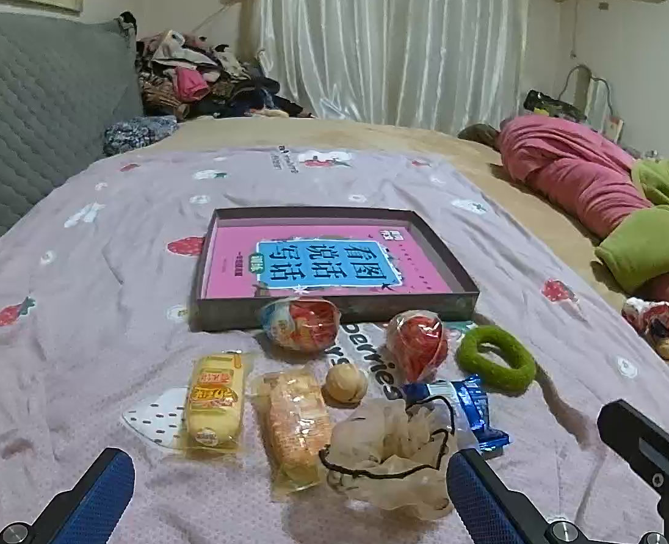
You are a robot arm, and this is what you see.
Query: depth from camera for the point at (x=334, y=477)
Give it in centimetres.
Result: Around 17.3 centimetres.
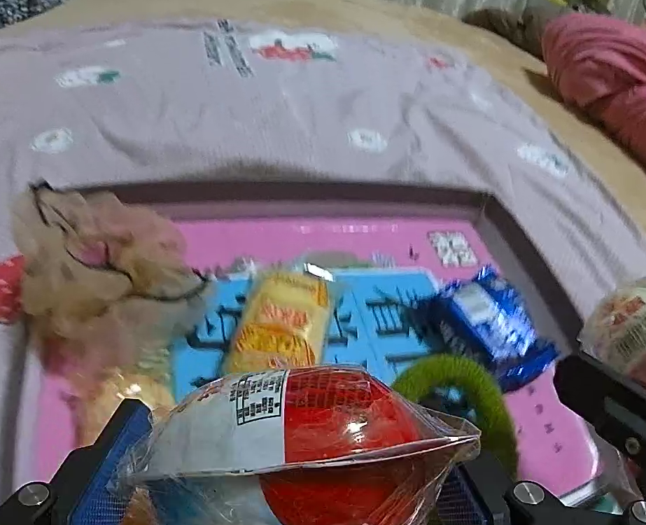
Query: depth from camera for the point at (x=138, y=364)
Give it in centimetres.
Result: Around 16.6 centimetres.
